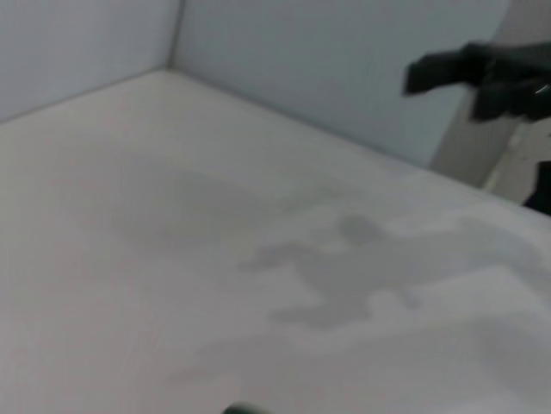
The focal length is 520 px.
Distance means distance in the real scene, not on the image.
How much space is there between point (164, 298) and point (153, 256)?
0.144 ft

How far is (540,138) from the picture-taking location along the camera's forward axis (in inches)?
60.59

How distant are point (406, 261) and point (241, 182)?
0.17 m

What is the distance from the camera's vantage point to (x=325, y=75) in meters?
0.68

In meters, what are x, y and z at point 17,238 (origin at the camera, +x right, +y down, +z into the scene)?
(-0.164, 0.019, 0.345)

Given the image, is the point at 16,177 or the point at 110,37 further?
the point at 110,37

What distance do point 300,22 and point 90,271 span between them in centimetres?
45.2

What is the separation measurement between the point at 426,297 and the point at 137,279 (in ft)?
0.76

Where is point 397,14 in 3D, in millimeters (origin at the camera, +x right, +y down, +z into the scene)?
(153, -234, 634)

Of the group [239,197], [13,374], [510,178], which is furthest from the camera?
[510,178]

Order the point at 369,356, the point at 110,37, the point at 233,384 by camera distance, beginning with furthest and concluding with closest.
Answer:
the point at 110,37
the point at 369,356
the point at 233,384

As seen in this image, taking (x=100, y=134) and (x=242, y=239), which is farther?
(x=100, y=134)

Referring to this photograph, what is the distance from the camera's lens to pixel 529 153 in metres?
1.56

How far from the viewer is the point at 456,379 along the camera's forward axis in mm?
354

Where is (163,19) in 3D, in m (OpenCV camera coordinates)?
(-0.133, -0.238, 0.661)

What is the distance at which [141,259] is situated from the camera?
365 mm

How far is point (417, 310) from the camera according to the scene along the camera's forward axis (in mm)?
412

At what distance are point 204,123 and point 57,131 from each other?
17.4 centimetres

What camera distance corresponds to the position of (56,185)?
16.14 inches

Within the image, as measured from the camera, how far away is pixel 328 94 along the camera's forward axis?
2.271 feet

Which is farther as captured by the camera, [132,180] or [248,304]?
[132,180]

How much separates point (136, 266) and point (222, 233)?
8.7cm

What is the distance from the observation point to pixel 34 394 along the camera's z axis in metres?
0.25
